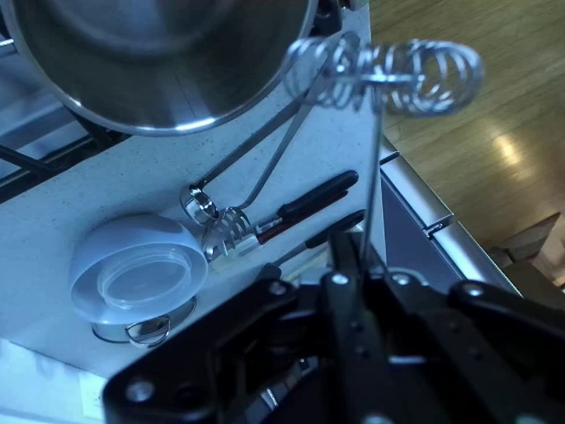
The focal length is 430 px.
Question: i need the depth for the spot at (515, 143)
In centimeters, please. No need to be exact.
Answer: Roughly 277 cm.

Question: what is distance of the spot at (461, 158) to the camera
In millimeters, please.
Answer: Roughly 2648 mm.

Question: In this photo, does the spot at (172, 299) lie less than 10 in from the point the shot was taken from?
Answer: No.

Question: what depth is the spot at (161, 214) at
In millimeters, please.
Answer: Roughly 557 mm.

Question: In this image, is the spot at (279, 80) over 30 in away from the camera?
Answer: No.

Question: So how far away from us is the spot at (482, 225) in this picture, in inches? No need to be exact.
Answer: Roughly 140 in.

